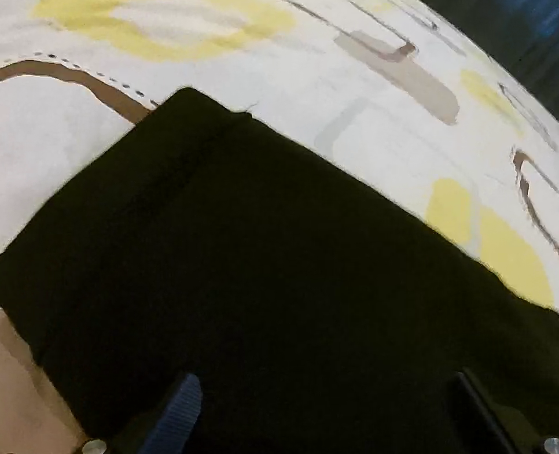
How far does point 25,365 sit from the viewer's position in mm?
100

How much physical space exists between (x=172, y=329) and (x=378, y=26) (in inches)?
24.31

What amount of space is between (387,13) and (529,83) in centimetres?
239.3

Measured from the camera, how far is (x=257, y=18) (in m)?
0.353

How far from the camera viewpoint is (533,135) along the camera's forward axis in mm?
674

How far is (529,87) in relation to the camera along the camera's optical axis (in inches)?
86.27

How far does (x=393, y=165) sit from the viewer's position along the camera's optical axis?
28.0 centimetres

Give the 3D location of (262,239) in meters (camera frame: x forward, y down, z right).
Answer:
(0.150, 0.005, -0.007)

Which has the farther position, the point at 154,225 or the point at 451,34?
the point at 451,34

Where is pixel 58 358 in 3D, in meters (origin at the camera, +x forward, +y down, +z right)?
(0.101, 0.042, -0.079)

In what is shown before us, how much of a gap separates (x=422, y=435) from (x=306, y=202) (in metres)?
0.119

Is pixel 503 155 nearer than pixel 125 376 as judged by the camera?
No

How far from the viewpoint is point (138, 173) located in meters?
0.144

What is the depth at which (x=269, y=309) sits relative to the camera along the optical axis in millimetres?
136

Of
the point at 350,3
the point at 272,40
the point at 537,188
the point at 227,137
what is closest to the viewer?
the point at 227,137

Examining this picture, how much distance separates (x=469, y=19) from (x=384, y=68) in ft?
8.524

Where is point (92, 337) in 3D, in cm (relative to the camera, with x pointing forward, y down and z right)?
(10.8, 3.6, -6.6)

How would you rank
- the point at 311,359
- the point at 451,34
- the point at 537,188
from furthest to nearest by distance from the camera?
the point at 451,34 > the point at 537,188 > the point at 311,359

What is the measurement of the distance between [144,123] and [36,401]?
0.427ft

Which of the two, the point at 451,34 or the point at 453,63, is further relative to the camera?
the point at 451,34

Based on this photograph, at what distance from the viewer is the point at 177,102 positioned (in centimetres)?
17.5

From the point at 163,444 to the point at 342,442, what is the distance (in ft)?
0.235

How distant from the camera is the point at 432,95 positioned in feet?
1.433
